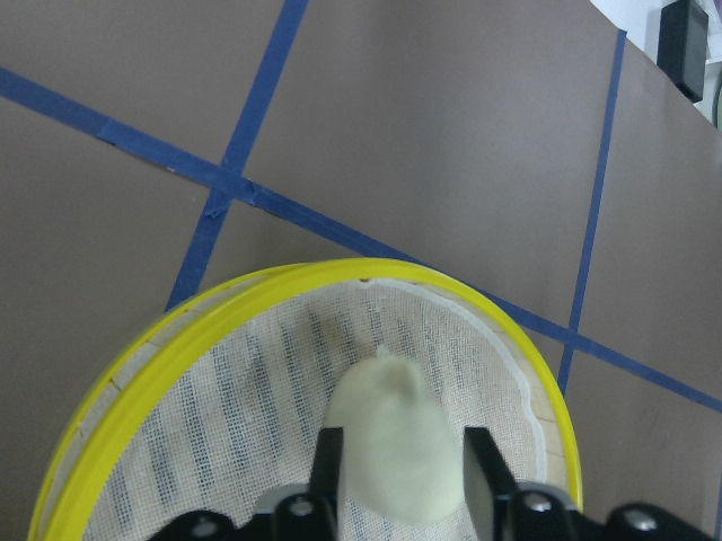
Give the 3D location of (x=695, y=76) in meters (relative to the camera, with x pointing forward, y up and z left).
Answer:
(0.539, 0.201, -0.342)

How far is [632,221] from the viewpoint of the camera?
38.5 centimetres

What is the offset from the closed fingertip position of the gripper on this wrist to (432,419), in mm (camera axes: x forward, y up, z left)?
(63, -6, -17)

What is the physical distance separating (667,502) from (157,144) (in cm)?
42.9

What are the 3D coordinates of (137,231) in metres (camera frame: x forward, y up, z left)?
(0.203, 0.015, 0.089)

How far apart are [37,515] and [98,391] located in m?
0.043

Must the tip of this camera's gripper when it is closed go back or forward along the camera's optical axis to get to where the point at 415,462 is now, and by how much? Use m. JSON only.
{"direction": "forward", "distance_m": 0.052}

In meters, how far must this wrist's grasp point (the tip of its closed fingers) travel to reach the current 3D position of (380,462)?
0.053

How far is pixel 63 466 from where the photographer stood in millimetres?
163

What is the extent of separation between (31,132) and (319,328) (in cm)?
12.8

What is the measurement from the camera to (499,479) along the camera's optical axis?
4.95 inches

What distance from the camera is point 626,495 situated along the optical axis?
14.44 inches

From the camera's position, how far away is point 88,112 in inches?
7.72

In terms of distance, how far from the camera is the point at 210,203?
0.219 m

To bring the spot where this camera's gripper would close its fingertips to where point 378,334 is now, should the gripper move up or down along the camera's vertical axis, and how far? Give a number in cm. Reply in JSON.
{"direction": "up", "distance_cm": 3.0}

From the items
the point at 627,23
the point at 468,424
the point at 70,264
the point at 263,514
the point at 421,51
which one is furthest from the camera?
the point at 627,23

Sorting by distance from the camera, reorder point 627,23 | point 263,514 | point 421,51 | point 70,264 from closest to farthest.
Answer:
point 263,514
point 70,264
point 421,51
point 627,23

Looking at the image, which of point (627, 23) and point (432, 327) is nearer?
point (432, 327)

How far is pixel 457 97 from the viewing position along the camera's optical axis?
297 millimetres

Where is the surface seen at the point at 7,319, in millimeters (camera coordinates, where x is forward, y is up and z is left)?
(180, -17, 124)

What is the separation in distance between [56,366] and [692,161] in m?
0.475

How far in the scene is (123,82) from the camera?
0.203 m

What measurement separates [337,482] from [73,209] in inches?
5.58

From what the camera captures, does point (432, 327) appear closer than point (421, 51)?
Yes

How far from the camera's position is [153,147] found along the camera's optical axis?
0.208m

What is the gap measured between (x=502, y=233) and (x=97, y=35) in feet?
0.744

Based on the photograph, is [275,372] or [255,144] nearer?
[275,372]
